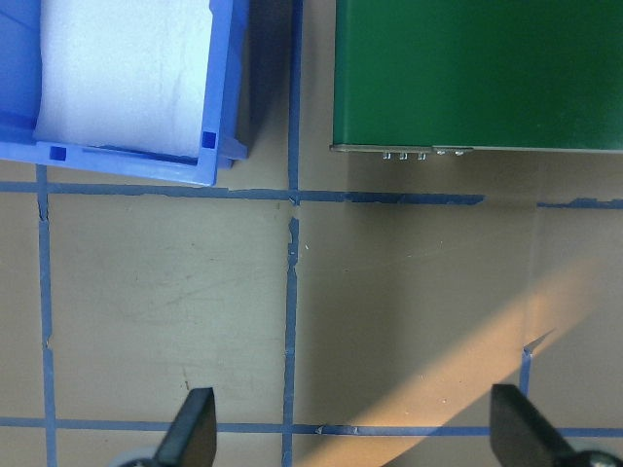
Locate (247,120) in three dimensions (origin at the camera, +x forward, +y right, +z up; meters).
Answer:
(0.428, -0.063, 0.109)

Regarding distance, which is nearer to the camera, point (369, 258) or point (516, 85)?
point (516, 85)

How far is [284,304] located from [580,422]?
0.334 m

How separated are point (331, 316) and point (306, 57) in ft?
0.823

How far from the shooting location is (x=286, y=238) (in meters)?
0.442

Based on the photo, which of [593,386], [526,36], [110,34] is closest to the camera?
[526,36]

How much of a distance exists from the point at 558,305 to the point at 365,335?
197 millimetres

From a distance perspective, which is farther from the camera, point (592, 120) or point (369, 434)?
point (369, 434)

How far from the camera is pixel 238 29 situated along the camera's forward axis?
0.366 metres

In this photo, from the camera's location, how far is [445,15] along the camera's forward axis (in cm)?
34.9

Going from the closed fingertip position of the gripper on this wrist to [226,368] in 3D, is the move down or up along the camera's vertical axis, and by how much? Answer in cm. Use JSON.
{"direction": "down", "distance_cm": 7.7}

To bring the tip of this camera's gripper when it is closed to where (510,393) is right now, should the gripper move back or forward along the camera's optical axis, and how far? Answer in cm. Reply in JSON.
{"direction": "back", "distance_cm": 2.6}

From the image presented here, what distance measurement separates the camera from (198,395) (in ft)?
0.456

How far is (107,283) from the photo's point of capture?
0.445 meters

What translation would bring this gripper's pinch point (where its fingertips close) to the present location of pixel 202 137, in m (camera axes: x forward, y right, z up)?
(0.132, -0.084, 0.121)

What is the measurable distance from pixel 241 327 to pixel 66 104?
0.259 m

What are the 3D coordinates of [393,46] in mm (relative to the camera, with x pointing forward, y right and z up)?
(350, 62, 147)

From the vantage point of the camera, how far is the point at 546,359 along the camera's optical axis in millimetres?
461

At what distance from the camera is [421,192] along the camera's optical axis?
43.9 centimetres

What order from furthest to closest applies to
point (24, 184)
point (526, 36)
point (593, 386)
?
point (593, 386)
point (24, 184)
point (526, 36)

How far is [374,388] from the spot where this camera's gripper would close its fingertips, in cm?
32.1

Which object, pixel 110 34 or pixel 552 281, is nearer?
pixel 110 34

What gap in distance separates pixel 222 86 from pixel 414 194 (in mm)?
222

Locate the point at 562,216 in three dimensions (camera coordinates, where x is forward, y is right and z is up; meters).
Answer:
(0.444, 0.244, 0.019)

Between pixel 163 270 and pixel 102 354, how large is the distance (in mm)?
107

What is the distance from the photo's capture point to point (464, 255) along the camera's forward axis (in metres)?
0.447

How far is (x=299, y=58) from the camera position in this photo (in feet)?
1.385
